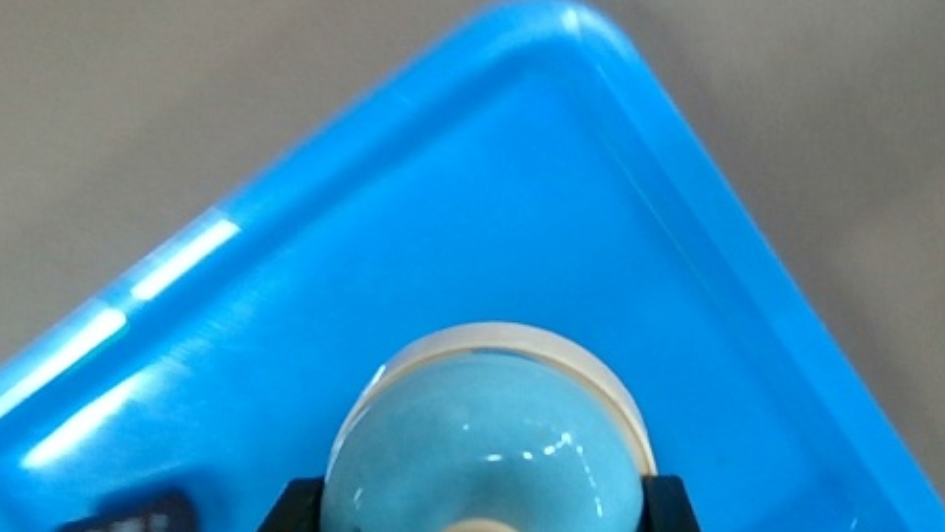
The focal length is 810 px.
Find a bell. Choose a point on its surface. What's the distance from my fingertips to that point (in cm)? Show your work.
Where the fingertips would meet: at (483, 512), depth ≈ 16.4 cm
Bell: at (485, 516), depth ≈ 12.3 cm
Forward = object depth - fingertip depth = 12.3 - 16.4 = -4.1 cm
Right of the fingertips ≈ 0.3 cm
Down from the fingertips ≈ -1.4 cm
Total distance = √(forward² + right² + down²) = √((-4.1)² + 0.3² + (-1.4)²) = 4.3 cm
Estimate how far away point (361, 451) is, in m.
0.133
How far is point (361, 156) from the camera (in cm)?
27.0
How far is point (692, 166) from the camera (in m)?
0.264
